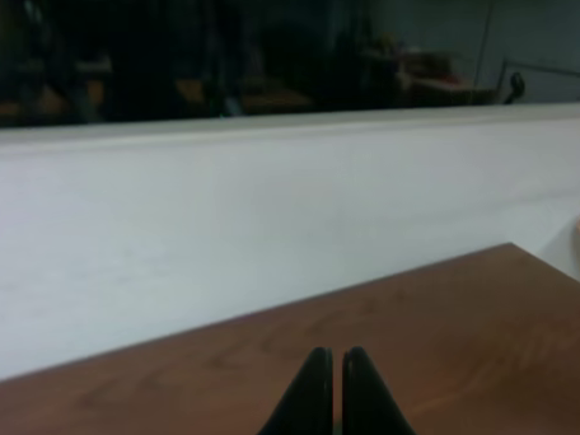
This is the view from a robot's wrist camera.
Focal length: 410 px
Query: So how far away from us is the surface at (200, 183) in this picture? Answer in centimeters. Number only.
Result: 75.3
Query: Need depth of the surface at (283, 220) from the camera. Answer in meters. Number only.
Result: 0.842
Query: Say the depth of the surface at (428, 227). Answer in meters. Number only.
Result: 1.009
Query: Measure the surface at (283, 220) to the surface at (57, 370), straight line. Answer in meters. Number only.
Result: 0.461
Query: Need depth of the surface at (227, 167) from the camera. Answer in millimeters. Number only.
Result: 758
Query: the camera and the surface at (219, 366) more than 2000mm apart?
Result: No
